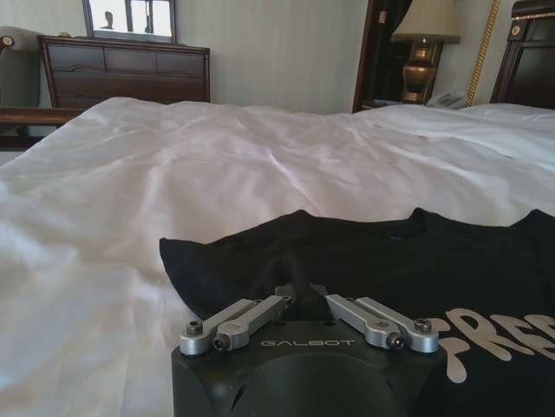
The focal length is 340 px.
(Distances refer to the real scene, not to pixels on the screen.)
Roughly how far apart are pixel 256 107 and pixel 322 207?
3.352 ft

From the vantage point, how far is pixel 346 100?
3.542 meters

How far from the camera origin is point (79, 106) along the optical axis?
2.485 m

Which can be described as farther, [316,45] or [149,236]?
[316,45]

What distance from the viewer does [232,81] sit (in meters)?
3.152

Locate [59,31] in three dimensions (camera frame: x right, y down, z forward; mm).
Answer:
(-1694, -1398, 2626)

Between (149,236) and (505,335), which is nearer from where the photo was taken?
(505,335)

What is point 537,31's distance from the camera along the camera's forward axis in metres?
1.719

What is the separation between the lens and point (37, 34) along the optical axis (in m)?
2.264

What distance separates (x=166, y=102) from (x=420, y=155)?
2.310m

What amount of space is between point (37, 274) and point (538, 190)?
736 mm

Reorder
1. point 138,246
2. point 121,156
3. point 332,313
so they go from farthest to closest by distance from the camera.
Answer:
point 121,156 → point 138,246 → point 332,313

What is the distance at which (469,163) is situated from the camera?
73.7 cm

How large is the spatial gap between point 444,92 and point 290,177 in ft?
7.533

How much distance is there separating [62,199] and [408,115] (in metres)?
1.187

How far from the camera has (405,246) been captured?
34.7cm

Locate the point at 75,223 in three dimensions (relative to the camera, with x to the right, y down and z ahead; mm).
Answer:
(-207, 11, 347)

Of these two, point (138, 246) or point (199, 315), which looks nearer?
point (199, 315)

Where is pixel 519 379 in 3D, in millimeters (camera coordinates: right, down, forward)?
(139, 96, 196)

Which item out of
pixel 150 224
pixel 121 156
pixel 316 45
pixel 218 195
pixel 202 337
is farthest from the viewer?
pixel 316 45

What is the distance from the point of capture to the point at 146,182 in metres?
0.477

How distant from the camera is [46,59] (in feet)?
7.595

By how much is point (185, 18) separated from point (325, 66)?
135.1 centimetres
